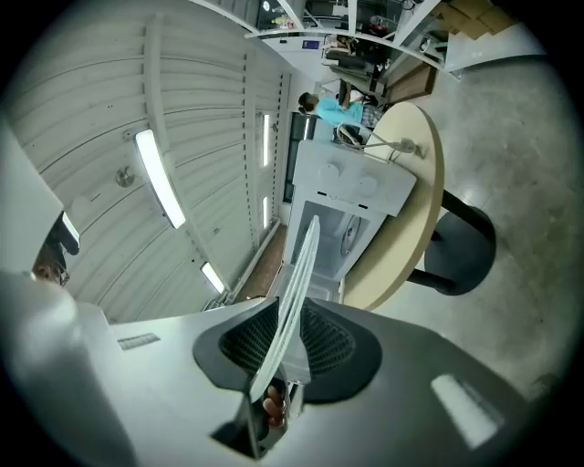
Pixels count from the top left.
Query: Hey, which is nearer the camera, point (249, 150) or point (317, 289)? Use a full sentence.
Result: Comparing point (249, 150) with point (317, 289), the nearer to the camera is point (317, 289).
Query: How far is point (235, 290) from me, looking through this camera? Use a full sentence.
Result: Point (235, 290) lies at roughly 4.25 m from the camera.
Query: Depth estimate for the microwave, please. Use a full sentence. (Use none if it's out of view.)
Result: Along the camera's viewing axis, the microwave is 0.29 m out.
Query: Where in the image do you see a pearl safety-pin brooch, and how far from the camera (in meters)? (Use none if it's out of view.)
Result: none
